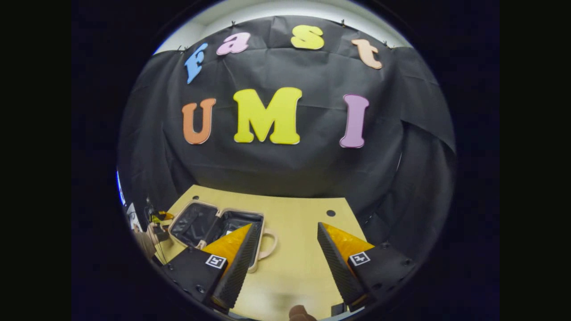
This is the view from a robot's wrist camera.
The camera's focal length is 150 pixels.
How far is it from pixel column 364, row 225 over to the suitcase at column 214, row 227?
approximately 117.7 centimetres
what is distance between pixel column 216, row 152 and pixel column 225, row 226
approximately 51.7 centimetres
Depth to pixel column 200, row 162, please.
approximately 89.0 centimetres
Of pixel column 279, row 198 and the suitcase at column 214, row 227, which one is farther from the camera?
pixel column 279, row 198
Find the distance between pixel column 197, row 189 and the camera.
approximately 91.4 centimetres
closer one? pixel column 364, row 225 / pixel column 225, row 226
pixel column 225, row 226
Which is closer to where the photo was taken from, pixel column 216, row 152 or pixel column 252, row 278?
pixel column 252, row 278
